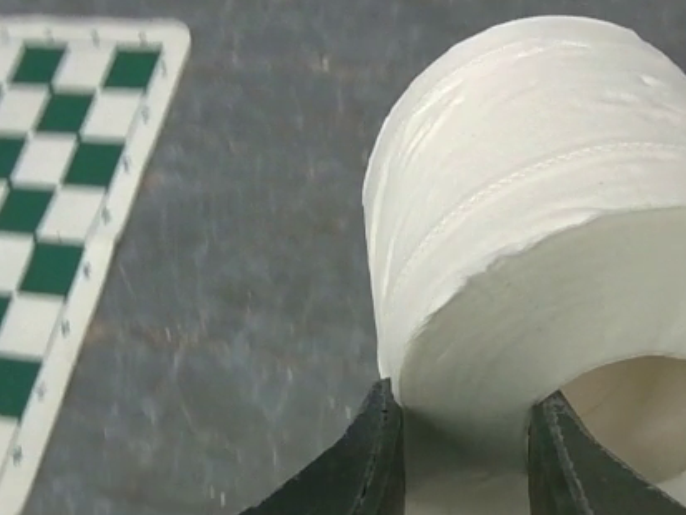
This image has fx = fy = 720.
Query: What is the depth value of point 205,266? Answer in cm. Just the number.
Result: 44.4
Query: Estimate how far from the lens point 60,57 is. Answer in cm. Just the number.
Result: 55.4
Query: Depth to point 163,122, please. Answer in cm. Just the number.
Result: 50.1
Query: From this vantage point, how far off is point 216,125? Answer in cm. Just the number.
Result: 48.7
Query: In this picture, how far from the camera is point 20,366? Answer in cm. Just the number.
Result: 45.2
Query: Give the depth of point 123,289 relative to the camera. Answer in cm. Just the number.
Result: 45.4
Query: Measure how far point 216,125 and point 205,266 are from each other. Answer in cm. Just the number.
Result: 9.9
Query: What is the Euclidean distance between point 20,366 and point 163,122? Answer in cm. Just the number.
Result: 17.3
